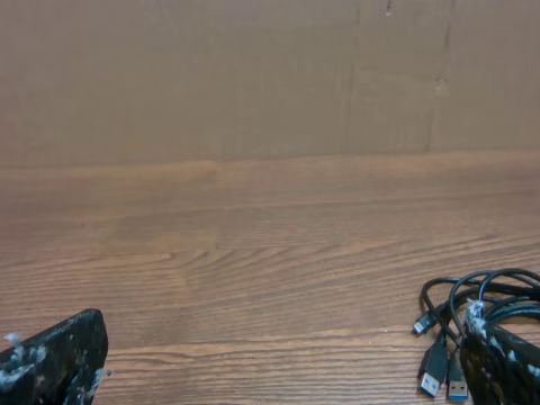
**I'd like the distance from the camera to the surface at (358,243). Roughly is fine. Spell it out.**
sixteen inches

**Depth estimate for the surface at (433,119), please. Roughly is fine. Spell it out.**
twenty-four inches

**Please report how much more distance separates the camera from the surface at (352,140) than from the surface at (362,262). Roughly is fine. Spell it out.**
ten inches

